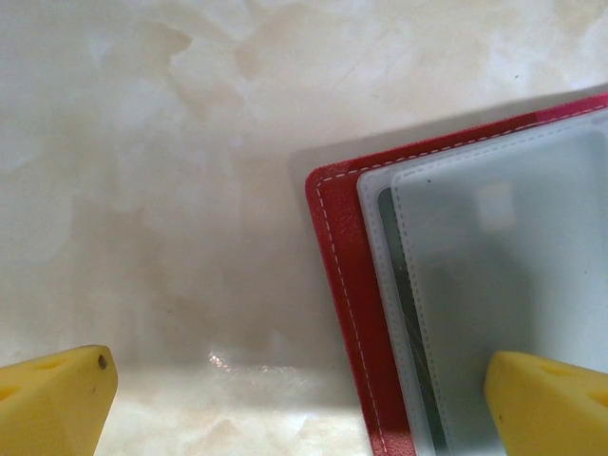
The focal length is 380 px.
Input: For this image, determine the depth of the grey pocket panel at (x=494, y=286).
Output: Approximately 9.2 centimetres
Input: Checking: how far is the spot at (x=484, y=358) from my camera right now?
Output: Approximately 9.6 centimetres
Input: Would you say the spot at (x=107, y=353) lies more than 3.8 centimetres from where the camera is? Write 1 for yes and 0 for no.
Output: 1
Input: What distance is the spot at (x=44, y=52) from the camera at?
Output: Approximately 9.6 centimetres
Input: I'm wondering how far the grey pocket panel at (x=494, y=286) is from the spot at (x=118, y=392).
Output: Approximately 10.9 centimetres
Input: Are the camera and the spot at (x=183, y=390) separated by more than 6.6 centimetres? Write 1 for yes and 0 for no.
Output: 1
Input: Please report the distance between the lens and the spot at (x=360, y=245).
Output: Approximately 9.3 centimetres
